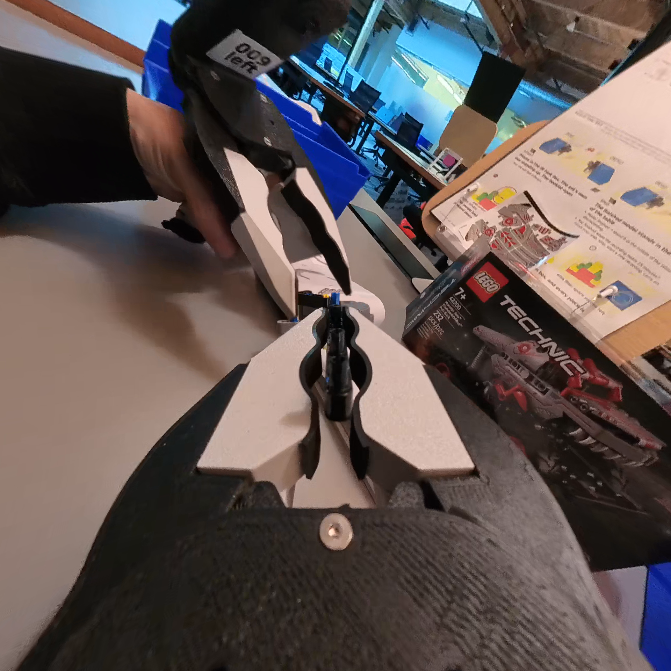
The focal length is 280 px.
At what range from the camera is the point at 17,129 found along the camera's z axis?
0.542ft

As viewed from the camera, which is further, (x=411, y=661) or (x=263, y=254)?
(x=263, y=254)

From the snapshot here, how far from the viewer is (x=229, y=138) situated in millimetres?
168

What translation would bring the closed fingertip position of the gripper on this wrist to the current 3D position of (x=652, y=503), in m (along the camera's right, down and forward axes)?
(0.229, 0.136, 0.051)

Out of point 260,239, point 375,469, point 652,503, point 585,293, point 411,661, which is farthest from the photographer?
point 585,293

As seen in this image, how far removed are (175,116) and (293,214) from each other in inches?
3.76

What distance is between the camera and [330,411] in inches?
4.00

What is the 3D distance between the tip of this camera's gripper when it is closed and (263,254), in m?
0.054

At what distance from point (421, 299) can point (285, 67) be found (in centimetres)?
416.3

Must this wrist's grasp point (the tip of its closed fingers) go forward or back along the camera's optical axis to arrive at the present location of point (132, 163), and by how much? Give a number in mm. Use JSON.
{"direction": "forward", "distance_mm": 44}

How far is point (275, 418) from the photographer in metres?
0.075

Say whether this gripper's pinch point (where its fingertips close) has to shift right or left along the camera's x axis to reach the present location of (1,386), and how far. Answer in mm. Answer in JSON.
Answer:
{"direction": "left", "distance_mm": 160}

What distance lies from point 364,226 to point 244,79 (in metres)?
0.437

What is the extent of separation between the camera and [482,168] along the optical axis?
439mm

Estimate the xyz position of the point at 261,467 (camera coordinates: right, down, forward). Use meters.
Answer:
(-0.017, 0.030, 0.064)

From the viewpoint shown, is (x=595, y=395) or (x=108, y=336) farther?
(x=595, y=395)

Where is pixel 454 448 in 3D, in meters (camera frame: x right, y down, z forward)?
(0.029, 0.027, 0.068)

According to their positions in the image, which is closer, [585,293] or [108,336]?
[108,336]

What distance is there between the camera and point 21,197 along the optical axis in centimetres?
18.6

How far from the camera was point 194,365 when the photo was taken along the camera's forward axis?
19.3 centimetres

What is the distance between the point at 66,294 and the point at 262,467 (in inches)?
7.93

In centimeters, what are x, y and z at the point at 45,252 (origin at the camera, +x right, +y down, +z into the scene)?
(-19.7, -5.6, 19.1)

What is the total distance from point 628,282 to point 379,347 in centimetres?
39.1

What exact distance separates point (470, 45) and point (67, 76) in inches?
284.06

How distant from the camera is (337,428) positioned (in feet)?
0.720

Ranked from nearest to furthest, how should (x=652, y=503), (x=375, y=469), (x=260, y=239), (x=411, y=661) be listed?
1. (x=411, y=661)
2. (x=375, y=469)
3. (x=260, y=239)
4. (x=652, y=503)

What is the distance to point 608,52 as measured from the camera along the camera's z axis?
433.1 centimetres
